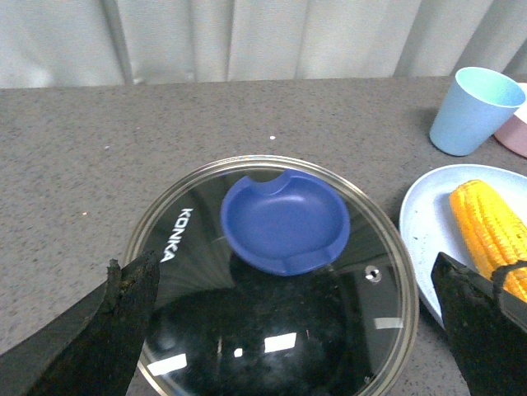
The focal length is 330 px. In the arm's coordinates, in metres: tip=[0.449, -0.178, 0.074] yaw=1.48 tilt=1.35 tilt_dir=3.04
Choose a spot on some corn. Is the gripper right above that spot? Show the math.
Corn: at (492, 231)
Where the gripper would land: (271, 364)
Error right in the image: about 0.193 m
Error up in the image: about 0.127 m
Image right, in the arm's axes = (cos(yaw), sin(yaw)) = (cos(1.48), sin(1.48)) = (0.091, 0.996)
Image up, in the arm's axes = (-sin(yaw), cos(yaw)) = (-0.996, 0.091)
Move = error right * image right + error up * image up = 0.193 * (0.091, 0.996) + 0.127 * (-0.996, 0.091) = (-0.109, 0.204) m
New position = tip + move = (0.449, -0.178) + (-0.109, 0.204) = (0.340, 0.026) m
Distance to move = sqrt((-0.109)^2 + 0.204^2) = 0.231 m
Lined up (within 0.02 m)? 0.231 >= 0.02, so no
